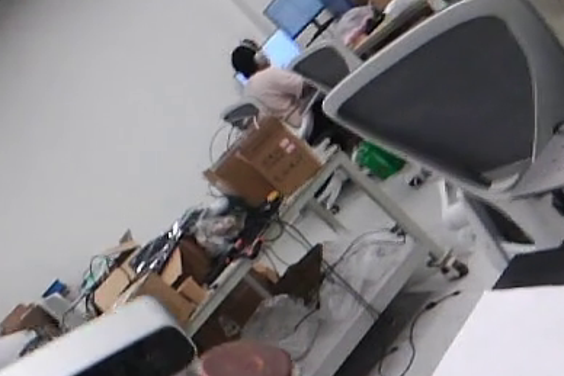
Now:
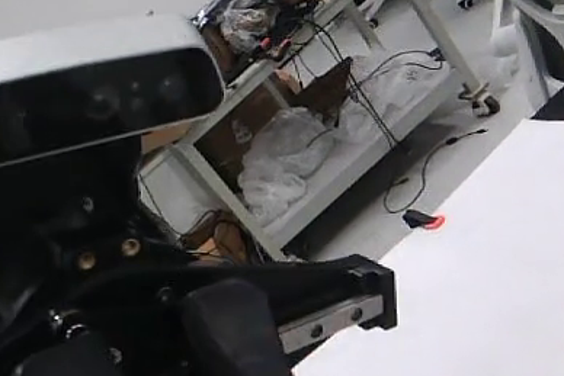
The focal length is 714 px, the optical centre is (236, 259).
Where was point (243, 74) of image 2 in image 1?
[222, 274]
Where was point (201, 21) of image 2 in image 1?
[176, 233]
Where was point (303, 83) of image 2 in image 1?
[279, 273]
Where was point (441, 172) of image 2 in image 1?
[426, 338]
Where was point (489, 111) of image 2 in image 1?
[459, 273]
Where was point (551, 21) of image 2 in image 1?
[492, 198]
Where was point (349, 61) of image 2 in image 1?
[319, 247]
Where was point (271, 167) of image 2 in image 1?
hidden
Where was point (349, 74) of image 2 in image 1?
[322, 259]
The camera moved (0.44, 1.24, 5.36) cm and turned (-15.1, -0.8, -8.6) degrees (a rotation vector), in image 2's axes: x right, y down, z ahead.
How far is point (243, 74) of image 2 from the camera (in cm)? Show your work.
Match in image 1: (222, 274)
Lens distortion: small
Corrected for the turn = (222, 274) rotated by (15.1, 0.8, 8.6) degrees = (244, 81)
Disparity in y = 81 − 74 = 7 px, too small to triangulate
Depth by eye ≈ 229.4 cm
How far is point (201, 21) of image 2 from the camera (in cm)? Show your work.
Match in image 1: (176, 233)
Lens distortion: small
Corrected for the turn = (176, 233) rotated by (15.1, 0.8, 8.6) degrees = (203, 30)
Disparity in y = 30 − 21 = 9 px, too small to triangulate
Depth by eye ≈ 239.8 cm
